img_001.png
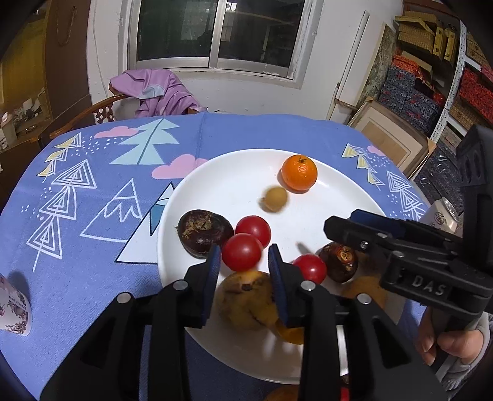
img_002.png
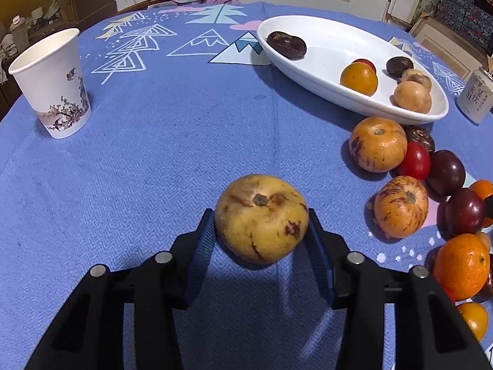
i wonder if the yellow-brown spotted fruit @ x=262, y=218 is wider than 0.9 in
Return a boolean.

True

